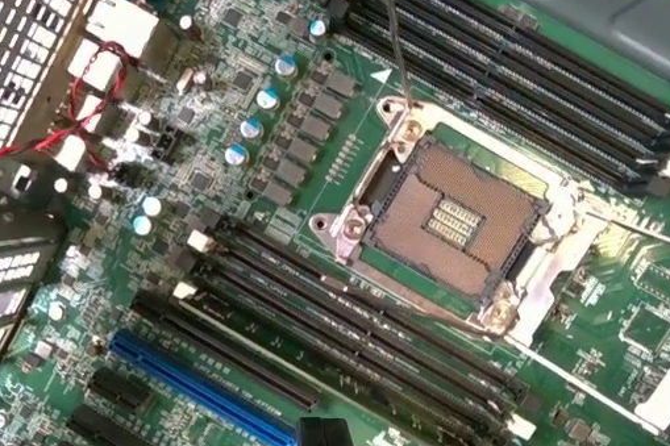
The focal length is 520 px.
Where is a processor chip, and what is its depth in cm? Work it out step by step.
Position in the image: (452, 221)
Edges: (394, 188), (515, 255)
Size in pixels = √((515 − 394)² + (255 − 188)²) = 138 px
Real size ≈ 5.7 cm
Distance = focal length × real size ÷ size in pixels = 520 × 5.7 ÷ 138 = 21.5 cm
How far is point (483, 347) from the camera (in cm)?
21.8
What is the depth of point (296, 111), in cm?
21.8
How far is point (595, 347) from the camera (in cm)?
21.4
